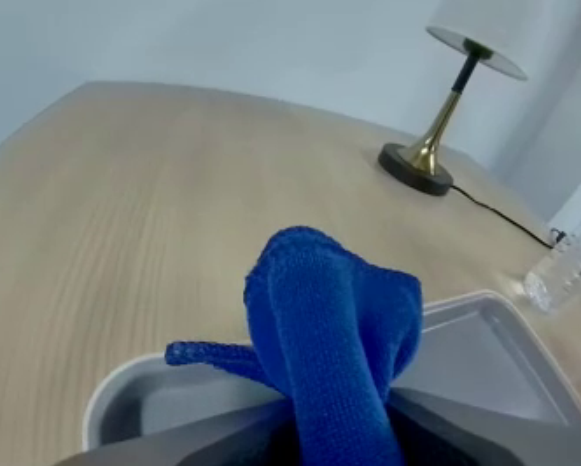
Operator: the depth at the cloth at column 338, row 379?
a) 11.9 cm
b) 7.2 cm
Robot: b)
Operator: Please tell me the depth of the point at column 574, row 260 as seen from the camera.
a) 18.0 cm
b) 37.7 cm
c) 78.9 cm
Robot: a)
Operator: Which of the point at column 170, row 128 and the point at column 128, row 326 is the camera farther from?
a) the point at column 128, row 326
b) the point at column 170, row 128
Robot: b)
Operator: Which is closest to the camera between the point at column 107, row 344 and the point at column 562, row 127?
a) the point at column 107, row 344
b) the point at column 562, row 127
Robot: a)
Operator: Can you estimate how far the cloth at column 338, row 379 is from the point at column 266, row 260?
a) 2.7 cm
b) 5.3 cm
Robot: b)
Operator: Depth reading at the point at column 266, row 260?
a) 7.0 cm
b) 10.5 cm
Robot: b)
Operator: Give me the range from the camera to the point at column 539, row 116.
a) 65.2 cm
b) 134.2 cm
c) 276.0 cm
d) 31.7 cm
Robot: a)
